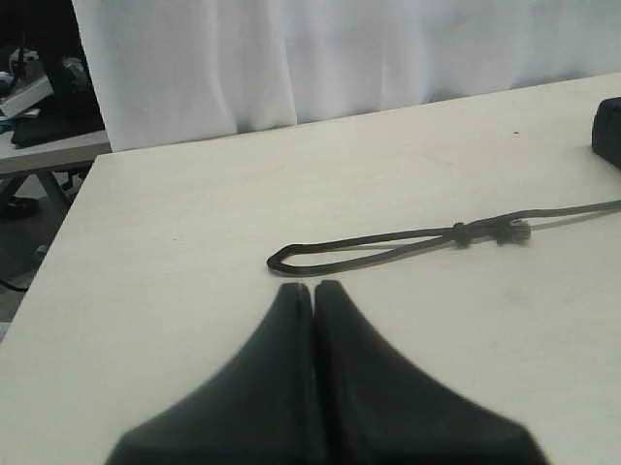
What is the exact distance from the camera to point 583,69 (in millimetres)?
699

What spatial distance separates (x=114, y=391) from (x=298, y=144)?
1.252 ft

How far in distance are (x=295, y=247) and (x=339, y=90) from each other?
30.7cm

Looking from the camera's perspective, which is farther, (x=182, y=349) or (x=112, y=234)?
(x=112, y=234)

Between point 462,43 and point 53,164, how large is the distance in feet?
2.014

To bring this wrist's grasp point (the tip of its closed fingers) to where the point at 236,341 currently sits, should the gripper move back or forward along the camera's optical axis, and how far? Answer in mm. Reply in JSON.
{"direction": "forward", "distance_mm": 235}

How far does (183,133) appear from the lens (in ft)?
2.155

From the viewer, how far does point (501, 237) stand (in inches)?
16.56

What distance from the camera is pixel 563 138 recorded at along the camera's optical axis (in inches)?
21.92

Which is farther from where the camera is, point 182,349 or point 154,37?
point 154,37

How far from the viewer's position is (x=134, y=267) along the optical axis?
442 millimetres

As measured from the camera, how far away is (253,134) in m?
0.668

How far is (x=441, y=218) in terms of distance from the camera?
454 millimetres

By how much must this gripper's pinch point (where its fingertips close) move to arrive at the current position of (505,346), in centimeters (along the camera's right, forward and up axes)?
(13.1, 20.5, -6.0)

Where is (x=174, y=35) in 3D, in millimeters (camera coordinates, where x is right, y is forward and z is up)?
(-164, 585, 214)

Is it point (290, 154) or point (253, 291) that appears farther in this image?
point (290, 154)

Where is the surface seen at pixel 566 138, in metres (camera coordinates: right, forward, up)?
(0.297, 0.556, 0.084)

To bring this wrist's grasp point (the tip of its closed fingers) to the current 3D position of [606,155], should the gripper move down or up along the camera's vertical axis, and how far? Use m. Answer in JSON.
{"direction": "up", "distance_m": 0.089}

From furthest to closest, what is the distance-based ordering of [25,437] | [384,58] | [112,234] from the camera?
[384,58]
[112,234]
[25,437]

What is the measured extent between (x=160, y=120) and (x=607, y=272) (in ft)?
1.756

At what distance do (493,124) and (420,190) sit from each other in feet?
0.604

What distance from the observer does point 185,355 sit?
35.0 cm

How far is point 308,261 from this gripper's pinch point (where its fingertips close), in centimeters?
30.3

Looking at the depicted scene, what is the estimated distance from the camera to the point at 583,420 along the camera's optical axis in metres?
0.276

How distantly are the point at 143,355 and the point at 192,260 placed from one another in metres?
0.108

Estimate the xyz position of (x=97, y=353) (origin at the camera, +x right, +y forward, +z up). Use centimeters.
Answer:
(-15.8, 36.0, -10.6)

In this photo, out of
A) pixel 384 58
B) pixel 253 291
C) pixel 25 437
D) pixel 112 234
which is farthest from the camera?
pixel 384 58
